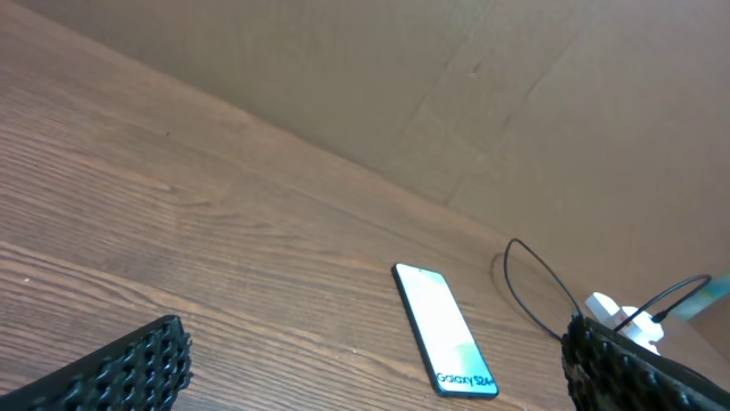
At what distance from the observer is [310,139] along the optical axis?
61.4cm

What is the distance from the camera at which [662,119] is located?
623mm

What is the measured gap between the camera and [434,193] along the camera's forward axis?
2.233 feet

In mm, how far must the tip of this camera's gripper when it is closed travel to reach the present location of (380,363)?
246

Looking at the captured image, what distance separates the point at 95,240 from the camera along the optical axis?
0.903 ft

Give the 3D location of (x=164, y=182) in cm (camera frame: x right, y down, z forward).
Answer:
(-19.8, -2.4, 36.2)

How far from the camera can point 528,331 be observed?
484 millimetres

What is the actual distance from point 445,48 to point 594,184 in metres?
0.391

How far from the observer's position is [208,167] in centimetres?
41.6

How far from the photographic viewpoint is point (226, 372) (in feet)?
0.812

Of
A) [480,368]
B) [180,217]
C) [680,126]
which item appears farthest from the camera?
[680,126]

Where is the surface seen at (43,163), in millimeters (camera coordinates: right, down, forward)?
(-269, -35, 306)

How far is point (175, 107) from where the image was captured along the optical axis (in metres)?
0.480

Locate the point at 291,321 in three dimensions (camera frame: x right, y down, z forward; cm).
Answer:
(-6.2, 9.5, 30.7)

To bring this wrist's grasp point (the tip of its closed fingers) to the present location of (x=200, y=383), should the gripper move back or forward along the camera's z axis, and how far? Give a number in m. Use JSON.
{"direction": "forward", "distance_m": 0.139}

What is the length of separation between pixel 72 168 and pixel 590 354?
38.9 centimetres

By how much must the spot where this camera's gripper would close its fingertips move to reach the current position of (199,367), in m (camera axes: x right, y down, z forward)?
(-0.108, 0.072, 0.146)

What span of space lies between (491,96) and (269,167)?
1.189ft

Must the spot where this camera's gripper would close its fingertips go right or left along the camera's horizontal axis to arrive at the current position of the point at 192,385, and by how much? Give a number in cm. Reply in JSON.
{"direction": "left", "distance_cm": 10.8}

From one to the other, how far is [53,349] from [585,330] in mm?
265

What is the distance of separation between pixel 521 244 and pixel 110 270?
67.4 centimetres

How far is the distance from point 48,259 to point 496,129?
59.3 cm

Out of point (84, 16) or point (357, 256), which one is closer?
point (357, 256)

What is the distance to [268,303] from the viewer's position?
0.310 metres

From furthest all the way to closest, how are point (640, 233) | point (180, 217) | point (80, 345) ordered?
point (640, 233), point (180, 217), point (80, 345)

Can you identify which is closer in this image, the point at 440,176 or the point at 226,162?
the point at 226,162
